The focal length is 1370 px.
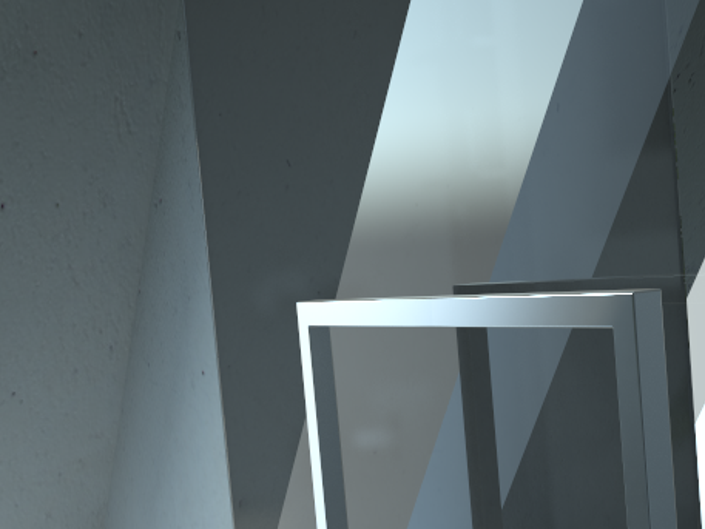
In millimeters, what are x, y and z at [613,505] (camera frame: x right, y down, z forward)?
(262, 242, 1373)

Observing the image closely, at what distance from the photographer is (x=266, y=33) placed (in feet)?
6.53

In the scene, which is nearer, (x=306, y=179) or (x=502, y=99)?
(x=502, y=99)

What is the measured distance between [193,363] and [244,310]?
257mm

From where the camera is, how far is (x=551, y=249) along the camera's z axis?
1.43m

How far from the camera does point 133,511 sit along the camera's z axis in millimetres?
2722

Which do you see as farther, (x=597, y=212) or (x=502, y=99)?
(x=502, y=99)

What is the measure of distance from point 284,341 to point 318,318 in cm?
40

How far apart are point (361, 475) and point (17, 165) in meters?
0.87

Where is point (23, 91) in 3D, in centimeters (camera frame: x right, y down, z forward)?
(-53, -28, 223)

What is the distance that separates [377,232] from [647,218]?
51cm

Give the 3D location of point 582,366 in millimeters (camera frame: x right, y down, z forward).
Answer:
(234, 104, 1402)

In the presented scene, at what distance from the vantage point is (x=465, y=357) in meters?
1.59

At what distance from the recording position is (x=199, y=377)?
91.9 inches

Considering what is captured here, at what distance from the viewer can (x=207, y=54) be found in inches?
86.0

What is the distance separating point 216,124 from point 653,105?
1020 mm

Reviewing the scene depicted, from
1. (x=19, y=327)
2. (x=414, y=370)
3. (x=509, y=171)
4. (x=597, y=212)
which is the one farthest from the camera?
(x=19, y=327)

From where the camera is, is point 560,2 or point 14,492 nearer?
point 560,2

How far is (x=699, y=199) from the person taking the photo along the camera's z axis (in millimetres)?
1238

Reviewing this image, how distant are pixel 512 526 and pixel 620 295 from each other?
476 mm

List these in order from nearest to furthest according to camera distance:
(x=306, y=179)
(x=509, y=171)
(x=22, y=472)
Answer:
(x=509, y=171)
(x=306, y=179)
(x=22, y=472)

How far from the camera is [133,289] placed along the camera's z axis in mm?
2569

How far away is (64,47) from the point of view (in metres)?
2.22
